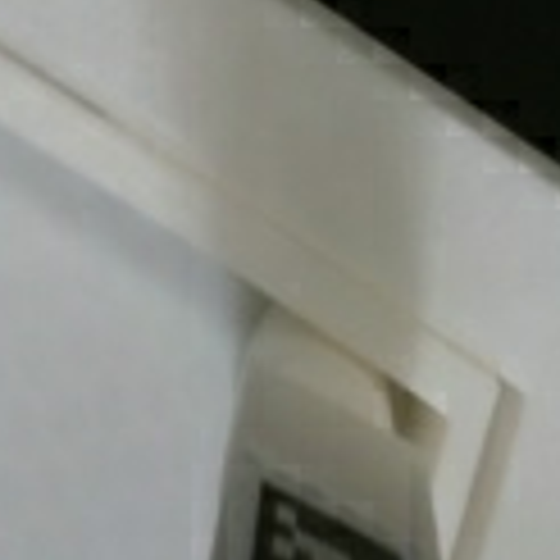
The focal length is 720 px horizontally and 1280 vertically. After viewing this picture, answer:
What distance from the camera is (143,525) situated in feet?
0.525

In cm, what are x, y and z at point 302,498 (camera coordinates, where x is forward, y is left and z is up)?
(9.9, -0.3, -1.7)

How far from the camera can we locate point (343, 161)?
118mm

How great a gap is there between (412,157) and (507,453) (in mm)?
35

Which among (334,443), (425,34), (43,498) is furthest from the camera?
(43,498)

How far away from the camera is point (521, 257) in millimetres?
119

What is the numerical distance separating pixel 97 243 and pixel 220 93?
0.148ft

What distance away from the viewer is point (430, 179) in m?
0.117

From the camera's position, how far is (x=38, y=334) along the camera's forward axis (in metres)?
0.154

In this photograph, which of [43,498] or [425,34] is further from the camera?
[43,498]

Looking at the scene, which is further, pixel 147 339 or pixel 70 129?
pixel 147 339

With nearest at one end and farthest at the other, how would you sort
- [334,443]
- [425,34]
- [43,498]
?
[334,443] → [425,34] → [43,498]

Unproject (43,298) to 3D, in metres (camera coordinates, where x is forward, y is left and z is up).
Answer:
(0.153, 0.049, -0.002)

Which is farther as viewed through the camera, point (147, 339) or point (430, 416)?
point (147, 339)

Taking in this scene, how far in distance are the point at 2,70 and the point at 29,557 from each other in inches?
2.76

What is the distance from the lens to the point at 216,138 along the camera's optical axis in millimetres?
118

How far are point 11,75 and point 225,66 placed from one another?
3.5 centimetres

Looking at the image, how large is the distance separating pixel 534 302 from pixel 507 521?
23 millimetres

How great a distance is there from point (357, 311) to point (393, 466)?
18 mm

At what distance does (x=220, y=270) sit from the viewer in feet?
0.489

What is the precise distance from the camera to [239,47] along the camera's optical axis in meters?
0.115

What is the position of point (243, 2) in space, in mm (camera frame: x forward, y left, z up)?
(114, 6, 25)

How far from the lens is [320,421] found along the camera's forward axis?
114mm
